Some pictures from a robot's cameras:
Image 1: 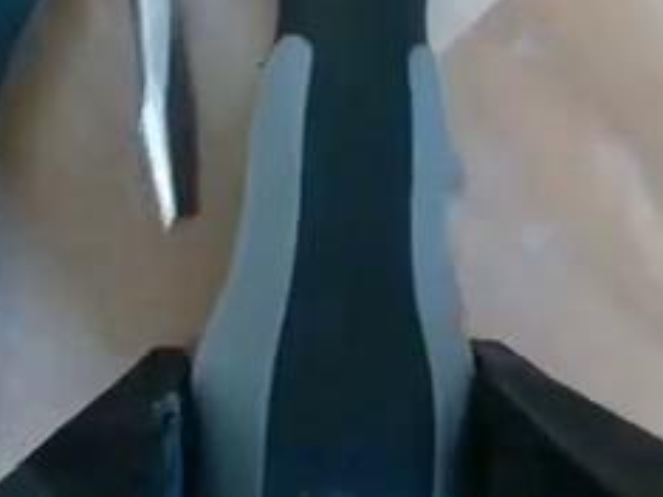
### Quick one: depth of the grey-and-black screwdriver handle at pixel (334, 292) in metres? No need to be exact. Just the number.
0.09

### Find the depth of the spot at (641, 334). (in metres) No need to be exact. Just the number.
0.12

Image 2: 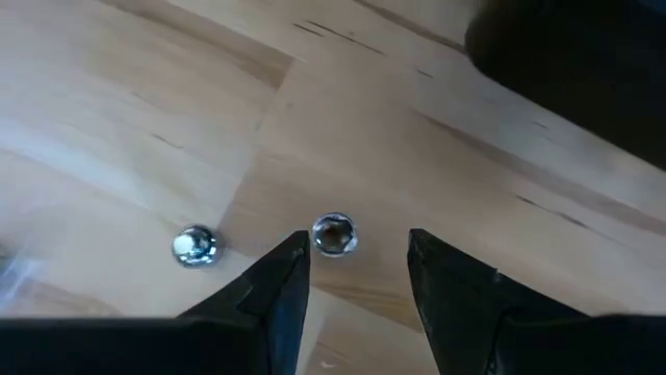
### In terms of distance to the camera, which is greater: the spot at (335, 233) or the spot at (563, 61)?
spot at (335, 233)

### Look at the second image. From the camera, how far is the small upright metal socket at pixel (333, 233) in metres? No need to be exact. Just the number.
0.14

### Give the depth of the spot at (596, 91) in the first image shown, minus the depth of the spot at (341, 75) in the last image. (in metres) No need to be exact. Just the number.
-0.03

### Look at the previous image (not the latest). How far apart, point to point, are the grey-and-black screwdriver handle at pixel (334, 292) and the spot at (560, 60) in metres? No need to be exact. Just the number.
0.05

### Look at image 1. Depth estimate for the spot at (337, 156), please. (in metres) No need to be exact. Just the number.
0.09

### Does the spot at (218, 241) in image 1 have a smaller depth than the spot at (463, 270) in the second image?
no

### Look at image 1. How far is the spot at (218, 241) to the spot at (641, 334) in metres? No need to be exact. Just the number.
0.06

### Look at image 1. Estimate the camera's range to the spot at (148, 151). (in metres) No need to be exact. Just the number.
0.11

